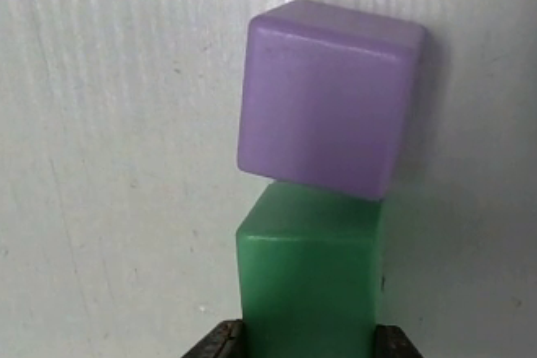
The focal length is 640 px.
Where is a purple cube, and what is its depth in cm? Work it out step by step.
Position in the image: (331, 70)
Endpoints: (244, 79), (405, 114)
Apparent size = √((405 - 244)² + (114 - 79)²) = 165 px
Real size ≈ 3.0 cm
Distance = focal length × real size / apparent size = 640 × 3.0 / 165 = 11.6 cm
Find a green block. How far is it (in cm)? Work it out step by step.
Position in the image: (308, 241)
Endpoints: (244, 318), (375, 318)
Apparent size = 375 - 244 = 131 px
Real size ≈ 2.8 cm
Distance = focal length × real size / apparent size = 640 × 2.8 / 131 = 13.7 cm
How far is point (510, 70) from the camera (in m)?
0.135
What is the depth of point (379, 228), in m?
0.136
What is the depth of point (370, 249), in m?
0.128
